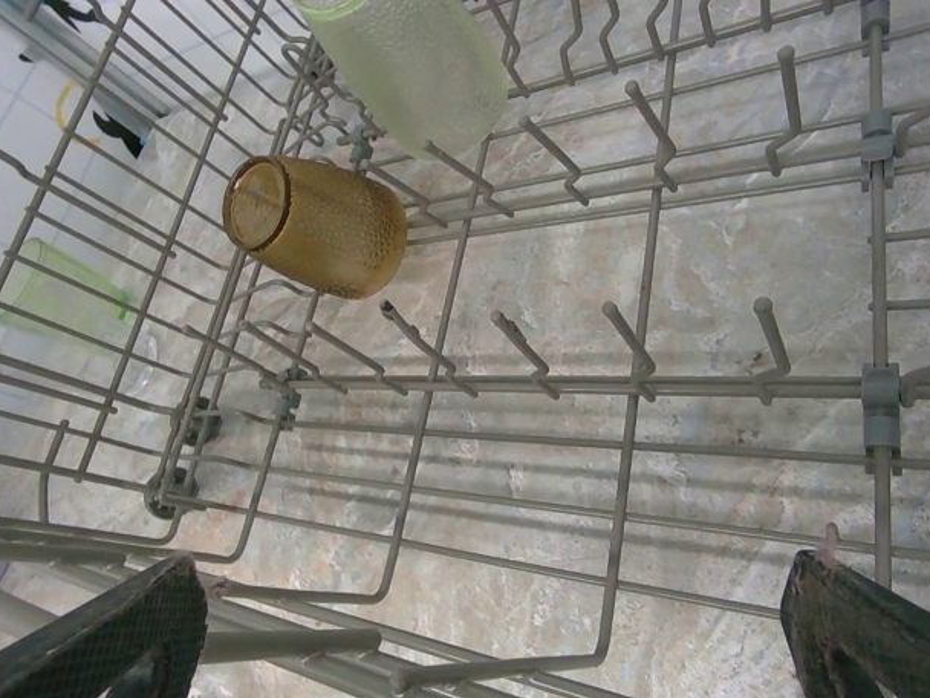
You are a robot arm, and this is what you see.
If this photo were printed on thin paper, held up to a light and viewed from the back, on which side would the amber cup near <317, 225> be: right or left?
=> Right.
Nudging the amber cup near <317, 225> sideways with fingers on its right side in the camera's view: toward the gripper or away from the gripper?
=> Away from the gripper.
